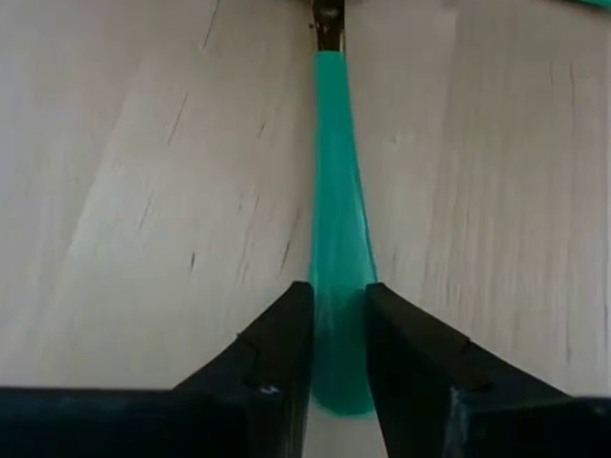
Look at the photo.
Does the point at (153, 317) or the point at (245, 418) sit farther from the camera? The point at (153, 317).
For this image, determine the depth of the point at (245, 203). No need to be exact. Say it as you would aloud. Ten centimetres.
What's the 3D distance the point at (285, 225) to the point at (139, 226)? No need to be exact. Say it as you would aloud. Four centimetres.
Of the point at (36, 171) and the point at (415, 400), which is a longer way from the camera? The point at (36, 171).
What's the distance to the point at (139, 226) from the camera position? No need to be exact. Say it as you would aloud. Ten centimetres.
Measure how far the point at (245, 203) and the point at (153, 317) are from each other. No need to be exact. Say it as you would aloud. Three centimetres.
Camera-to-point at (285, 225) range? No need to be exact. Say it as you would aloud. Nine centimetres.
